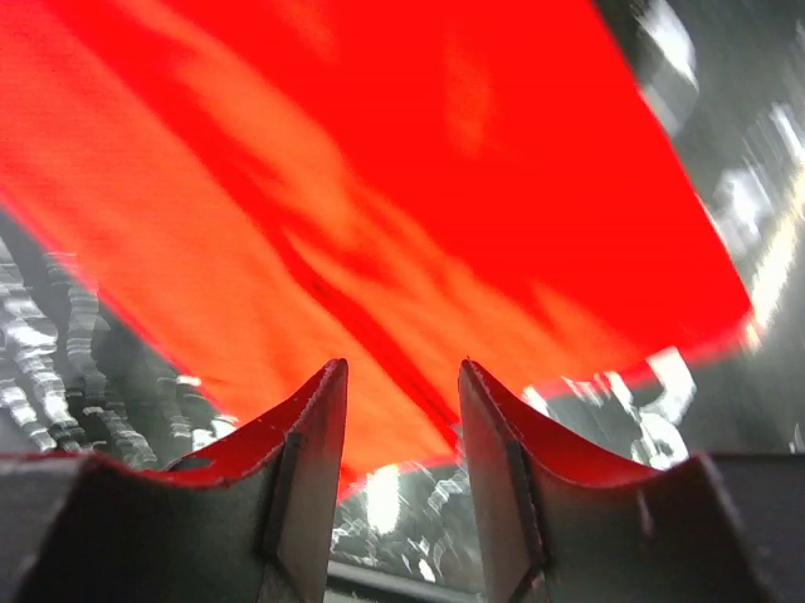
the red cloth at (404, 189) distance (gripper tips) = 7 cm
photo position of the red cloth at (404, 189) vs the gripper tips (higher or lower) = higher
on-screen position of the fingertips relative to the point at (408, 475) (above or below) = above
